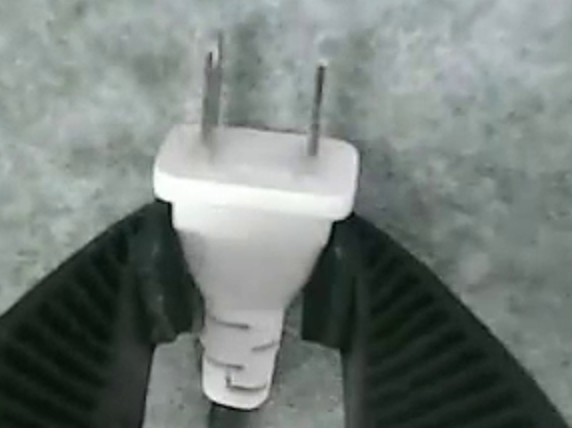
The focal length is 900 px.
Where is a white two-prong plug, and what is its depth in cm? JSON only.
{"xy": [257, 197], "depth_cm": 10.7}
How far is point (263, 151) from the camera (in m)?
0.112
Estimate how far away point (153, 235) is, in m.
0.108
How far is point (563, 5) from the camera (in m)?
0.113
